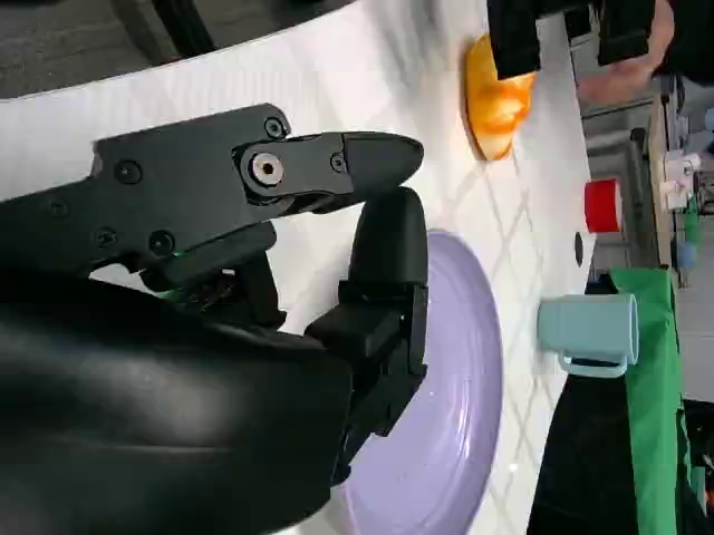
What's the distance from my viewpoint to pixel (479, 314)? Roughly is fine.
356 mm from the camera.

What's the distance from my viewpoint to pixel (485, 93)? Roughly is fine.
348 mm from the camera.

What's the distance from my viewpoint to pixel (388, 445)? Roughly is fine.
271 mm from the camera.

